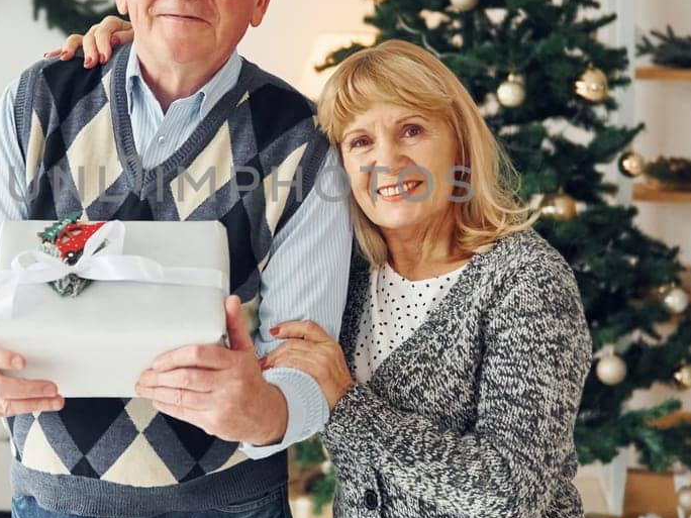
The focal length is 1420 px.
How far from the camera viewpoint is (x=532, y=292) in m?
1.54

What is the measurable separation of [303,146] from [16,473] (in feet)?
1.59

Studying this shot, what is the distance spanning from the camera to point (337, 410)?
4.98ft

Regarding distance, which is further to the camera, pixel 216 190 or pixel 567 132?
pixel 567 132

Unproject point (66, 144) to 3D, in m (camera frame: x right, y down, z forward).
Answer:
(-0.30, -0.12, 1.52)

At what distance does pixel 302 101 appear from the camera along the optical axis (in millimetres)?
1592

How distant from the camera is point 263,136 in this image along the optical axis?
1.52m

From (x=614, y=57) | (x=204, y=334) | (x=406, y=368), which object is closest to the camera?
(x=204, y=334)

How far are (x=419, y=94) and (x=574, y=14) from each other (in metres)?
1.84

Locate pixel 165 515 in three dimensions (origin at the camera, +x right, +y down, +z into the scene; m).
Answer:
(-0.19, 0.27, 1.50)

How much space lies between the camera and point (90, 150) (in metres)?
1.51

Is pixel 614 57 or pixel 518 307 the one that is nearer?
pixel 518 307

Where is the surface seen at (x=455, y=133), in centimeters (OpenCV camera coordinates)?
(12, -14, 160)

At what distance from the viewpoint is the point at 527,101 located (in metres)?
3.32

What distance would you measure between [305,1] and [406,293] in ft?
10.4

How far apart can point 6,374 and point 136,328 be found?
0.14m

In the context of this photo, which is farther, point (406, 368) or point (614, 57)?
point (614, 57)

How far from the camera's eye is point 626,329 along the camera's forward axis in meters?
3.44

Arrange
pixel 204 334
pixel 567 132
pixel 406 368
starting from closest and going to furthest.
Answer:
1. pixel 204 334
2. pixel 406 368
3. pixel 567 132

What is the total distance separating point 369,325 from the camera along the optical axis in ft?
5.34

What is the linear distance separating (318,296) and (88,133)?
31 cm

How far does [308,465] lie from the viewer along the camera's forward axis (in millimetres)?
3502

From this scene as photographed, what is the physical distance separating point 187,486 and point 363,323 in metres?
0.29
